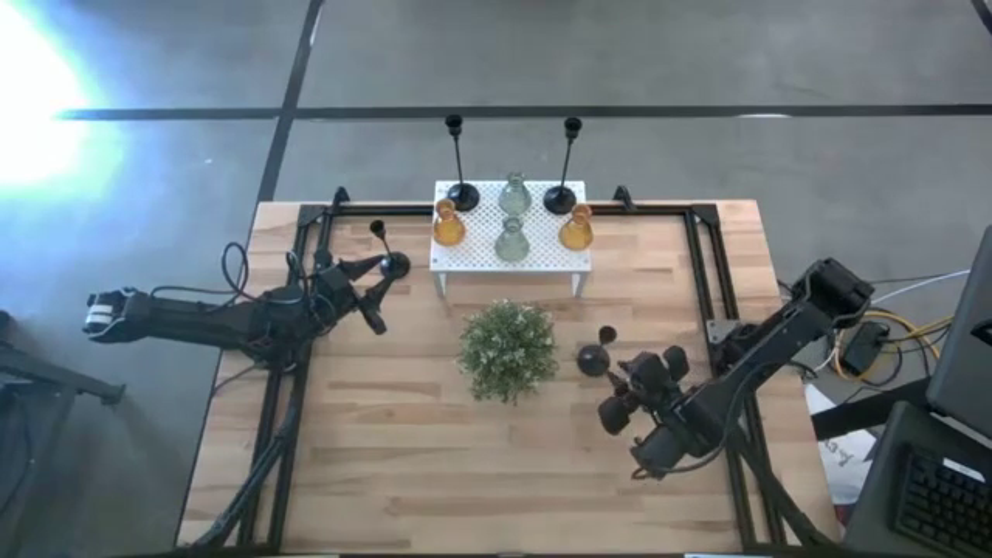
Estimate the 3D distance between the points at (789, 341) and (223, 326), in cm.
84.3
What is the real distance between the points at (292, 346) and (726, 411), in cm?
69.3
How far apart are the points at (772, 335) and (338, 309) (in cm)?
65.5
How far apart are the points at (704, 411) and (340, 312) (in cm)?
59.0
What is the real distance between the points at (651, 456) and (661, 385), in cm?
12.5
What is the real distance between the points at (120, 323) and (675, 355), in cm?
90.5
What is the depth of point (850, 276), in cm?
67.1
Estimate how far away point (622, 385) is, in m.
0.839
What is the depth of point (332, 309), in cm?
82.6
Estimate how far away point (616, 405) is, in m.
0.806
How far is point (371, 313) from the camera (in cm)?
82.8
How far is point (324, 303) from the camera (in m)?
0.833
